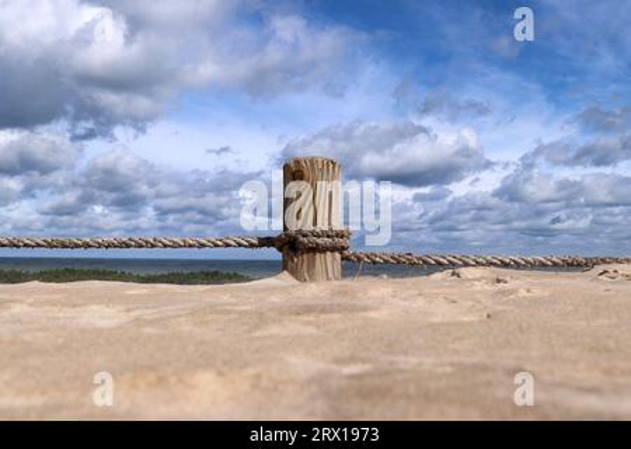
- the wooden post near x=311, y=213 aperture needed (cm): 12
- the rope knot near x=313, y=240 longest dimension (cm): 16
- sensor-to-wooden post near x=311, y=213 distance (cm): 194
- the rope knot near x=313, y=240 range from camera (cm): 192
